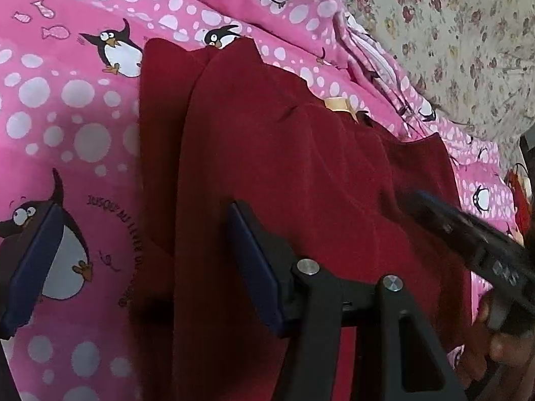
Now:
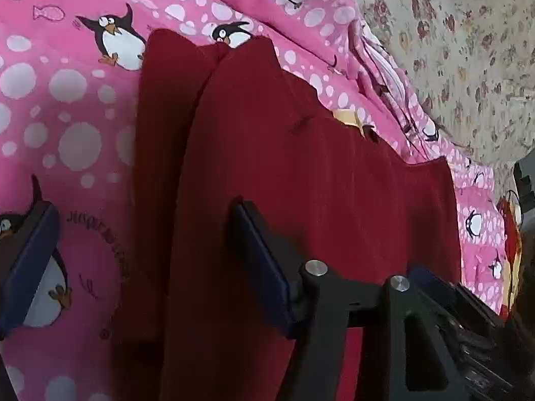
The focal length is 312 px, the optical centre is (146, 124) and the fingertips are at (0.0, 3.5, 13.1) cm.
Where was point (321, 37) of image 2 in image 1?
[307, 32]
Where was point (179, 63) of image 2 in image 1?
[172, 68]
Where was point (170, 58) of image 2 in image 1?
[163, 65]
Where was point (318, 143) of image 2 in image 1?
[304, 130]
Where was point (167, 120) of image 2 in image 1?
[165, 116]
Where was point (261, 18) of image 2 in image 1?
[249, 20]
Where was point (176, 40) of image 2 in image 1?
[168, 47]
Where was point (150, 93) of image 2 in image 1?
[148, 94]
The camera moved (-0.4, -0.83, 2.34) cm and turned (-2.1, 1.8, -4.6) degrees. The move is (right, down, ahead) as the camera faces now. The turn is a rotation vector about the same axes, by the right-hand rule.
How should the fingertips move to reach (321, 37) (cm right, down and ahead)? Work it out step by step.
In image 1: (307, 32)
Lens distortion: too large to triangulate
Depth by eye ≈ 26.4 cm
Right of the camera ≈ 17.1 cm
Down from the camera ≈ -8.5 cm
From the fingertips = (right, down, depth) - fingertips = (17.1, -8.5, 26.4) - (0.0, 3.5, 13.1) = (17.1, -12.0, 13.3) cm
Between the fingers? no
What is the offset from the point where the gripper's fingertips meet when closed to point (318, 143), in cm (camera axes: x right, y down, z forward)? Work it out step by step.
In image 1: (304, 130)
Lens distortion: too large to triangulate
Depth by eye ≈ 14.5 cm
Right of the camera ≈ 9.0 cm
Down from the camera ≈ 1.0 cm
From the fingertips = (right, down, depth) - fingertips = (9.0, 1.0, 14.5) - (0.0, 3.5, 13.1) = (9.0, -2.5, 1.4) cm
Between the fingers? no
